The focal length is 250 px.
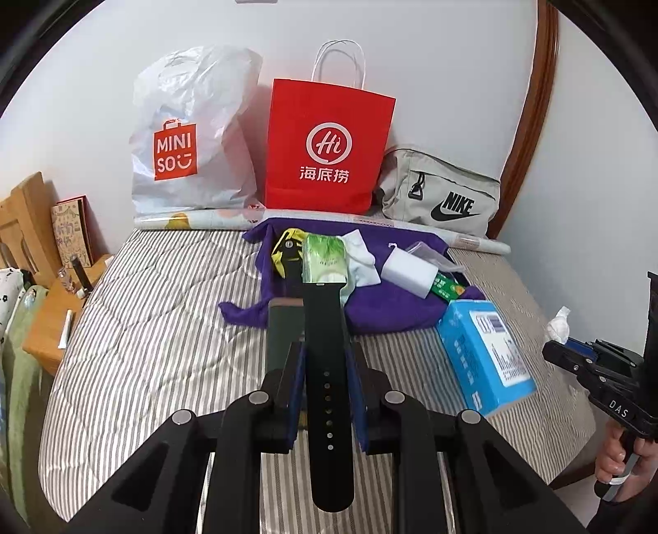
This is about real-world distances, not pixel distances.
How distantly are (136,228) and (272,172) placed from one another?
0.962 ft

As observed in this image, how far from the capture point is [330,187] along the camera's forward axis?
0.48 m

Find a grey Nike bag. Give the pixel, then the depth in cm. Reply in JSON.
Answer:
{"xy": [443, 193], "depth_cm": 48.7}

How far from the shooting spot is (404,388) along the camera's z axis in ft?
0.88

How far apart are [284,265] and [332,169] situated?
244 millimetres

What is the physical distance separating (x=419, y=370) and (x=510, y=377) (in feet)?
0.39

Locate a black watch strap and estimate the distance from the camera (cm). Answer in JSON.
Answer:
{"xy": [329, 329], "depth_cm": 13.0}

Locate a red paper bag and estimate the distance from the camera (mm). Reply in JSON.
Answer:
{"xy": [329, 144], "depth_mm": 417}

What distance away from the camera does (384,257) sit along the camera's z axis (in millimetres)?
443

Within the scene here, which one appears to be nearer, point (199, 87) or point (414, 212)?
point (199, 87)

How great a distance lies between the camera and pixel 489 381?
0.22 meters

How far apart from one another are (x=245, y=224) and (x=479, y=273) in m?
0.49

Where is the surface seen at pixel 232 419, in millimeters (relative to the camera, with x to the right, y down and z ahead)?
(-27, 40, 64)

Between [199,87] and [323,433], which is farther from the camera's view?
[199,87]

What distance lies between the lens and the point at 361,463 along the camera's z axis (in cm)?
20.0

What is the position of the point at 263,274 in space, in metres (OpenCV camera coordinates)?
(-0.079, -0.015, 0.318)

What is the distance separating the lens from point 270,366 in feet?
0.66

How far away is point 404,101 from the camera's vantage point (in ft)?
1.51

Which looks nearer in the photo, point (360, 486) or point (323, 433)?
point (323, 433)

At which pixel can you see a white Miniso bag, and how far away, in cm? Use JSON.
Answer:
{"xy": [185, 140], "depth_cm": 31.2}

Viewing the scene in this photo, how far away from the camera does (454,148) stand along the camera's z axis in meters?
0.56
